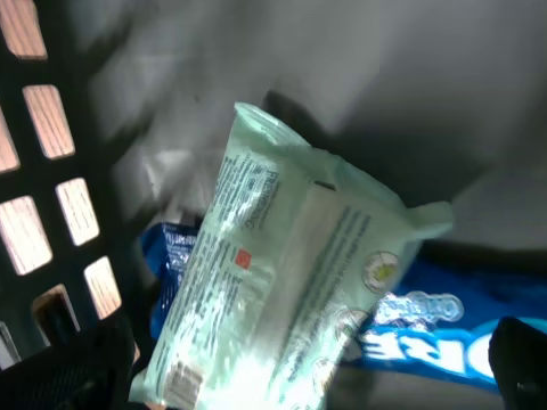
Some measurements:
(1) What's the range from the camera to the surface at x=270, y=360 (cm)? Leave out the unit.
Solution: 12.3
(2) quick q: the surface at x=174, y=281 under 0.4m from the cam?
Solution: Yes.
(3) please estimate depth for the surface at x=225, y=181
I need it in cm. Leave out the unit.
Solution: 13.2
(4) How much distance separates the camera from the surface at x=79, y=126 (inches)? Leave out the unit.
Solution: 6.1
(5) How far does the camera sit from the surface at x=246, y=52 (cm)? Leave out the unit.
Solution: 14.2
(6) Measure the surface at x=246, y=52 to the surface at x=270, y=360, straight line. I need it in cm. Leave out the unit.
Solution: 11.2
